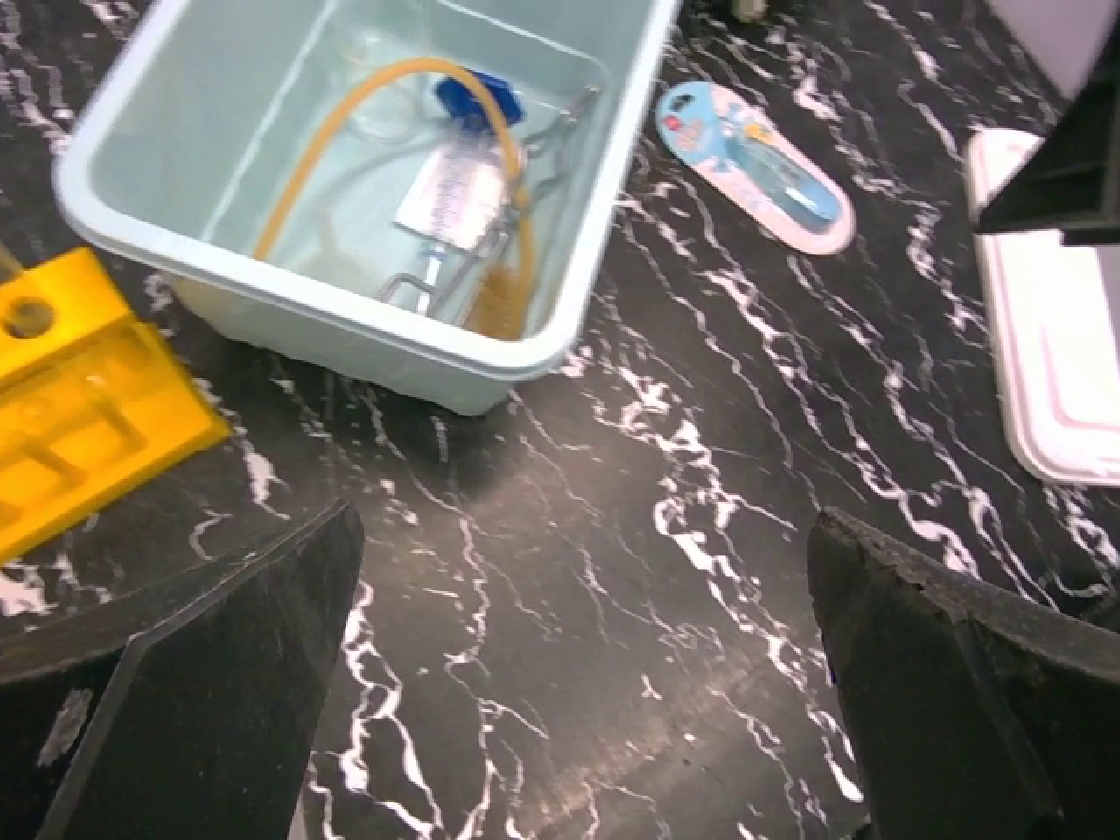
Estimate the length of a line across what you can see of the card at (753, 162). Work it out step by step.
True size ≈ 17.3 cm
Endpoints: (665, 91), (850, 240)
Size in pixels = √((850 − 665)² + (240 − 91)²) = 238 px
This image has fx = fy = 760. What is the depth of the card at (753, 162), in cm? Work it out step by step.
Depth = focal length × true size / size in pixels = 760 × 17.3 / 238 = 55.2 cm
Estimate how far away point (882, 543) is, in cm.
12.0
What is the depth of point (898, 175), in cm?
58.0
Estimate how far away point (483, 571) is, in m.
0.422
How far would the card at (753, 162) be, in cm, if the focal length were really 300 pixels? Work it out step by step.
Depth = focal length × true size / size in pixels = 300 × 17.3 / 238 = 21.8 cm
